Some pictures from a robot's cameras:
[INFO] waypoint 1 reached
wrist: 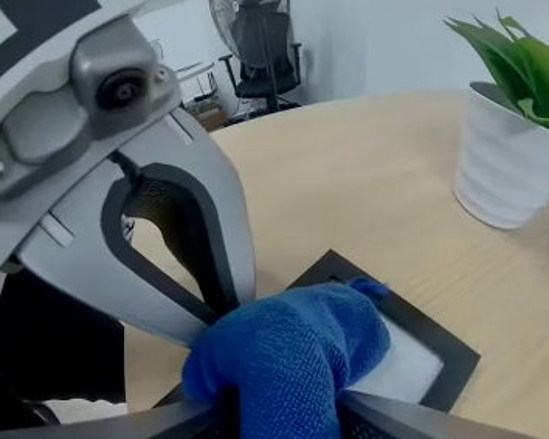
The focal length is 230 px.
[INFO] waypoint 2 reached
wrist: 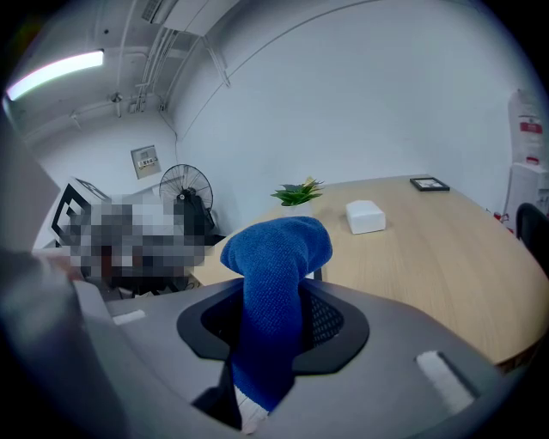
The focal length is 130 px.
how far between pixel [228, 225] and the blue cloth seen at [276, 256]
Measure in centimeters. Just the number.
221.4
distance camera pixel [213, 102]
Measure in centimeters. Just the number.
120.2
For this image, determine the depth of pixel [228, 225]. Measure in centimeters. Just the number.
214.9
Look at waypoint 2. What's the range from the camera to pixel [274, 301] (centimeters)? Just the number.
6.6
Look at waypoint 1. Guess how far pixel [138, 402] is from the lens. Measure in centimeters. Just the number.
11.1
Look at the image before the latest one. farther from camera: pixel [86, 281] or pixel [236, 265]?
pixel [236, 265]
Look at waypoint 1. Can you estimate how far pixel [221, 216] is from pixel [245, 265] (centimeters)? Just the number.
2.6
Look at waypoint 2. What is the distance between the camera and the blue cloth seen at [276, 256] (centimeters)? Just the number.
7.8
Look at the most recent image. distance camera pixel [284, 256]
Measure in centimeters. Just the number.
7.9
